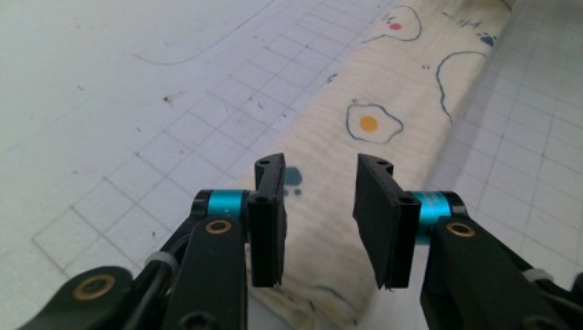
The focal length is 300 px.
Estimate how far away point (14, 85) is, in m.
0.187
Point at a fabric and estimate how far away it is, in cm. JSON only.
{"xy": [381, 113], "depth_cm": 16.4}
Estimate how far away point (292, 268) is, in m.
0.121
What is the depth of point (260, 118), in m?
0.180
